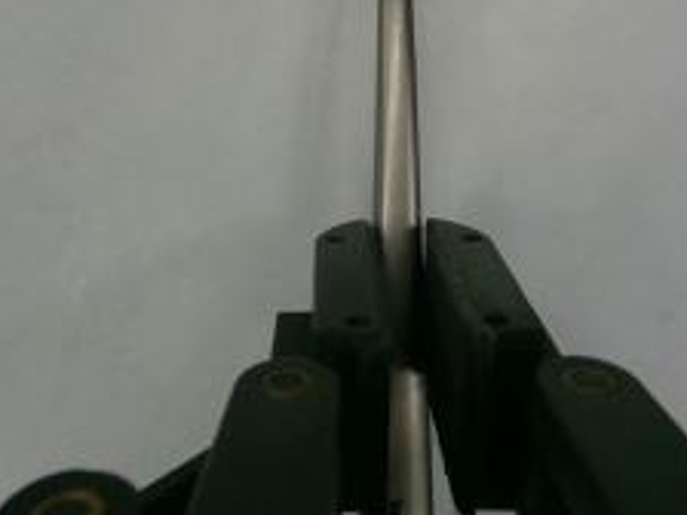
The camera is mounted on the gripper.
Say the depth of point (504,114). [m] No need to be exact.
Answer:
about 0.12m
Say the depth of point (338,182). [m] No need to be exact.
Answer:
about 0.12m
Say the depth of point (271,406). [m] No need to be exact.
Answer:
about 0.06m
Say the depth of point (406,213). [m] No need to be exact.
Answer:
about 0.09m
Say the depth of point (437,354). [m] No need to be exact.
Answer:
about 0.09m
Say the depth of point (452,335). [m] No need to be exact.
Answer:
about 0.08m
